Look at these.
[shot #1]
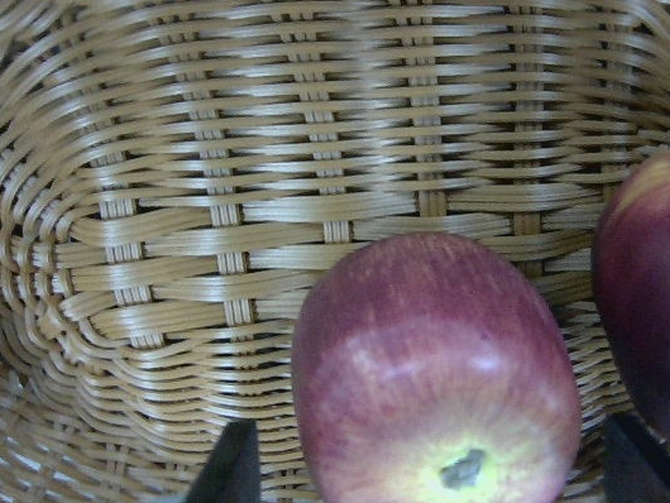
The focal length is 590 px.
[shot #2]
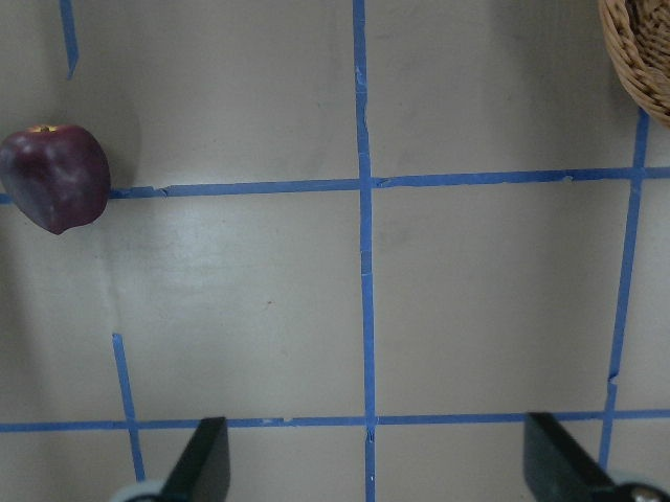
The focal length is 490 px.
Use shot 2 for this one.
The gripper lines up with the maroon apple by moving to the left.
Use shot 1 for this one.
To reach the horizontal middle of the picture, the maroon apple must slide left.
